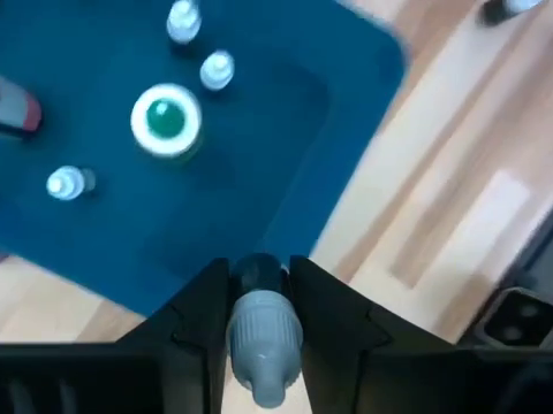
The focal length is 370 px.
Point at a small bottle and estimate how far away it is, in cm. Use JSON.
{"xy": [70, 182], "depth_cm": 20.2}
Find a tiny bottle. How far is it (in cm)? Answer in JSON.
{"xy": [217, 69], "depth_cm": 20.8}
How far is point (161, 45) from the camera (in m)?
0.24
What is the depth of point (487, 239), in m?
0.27
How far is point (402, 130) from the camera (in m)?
0.26
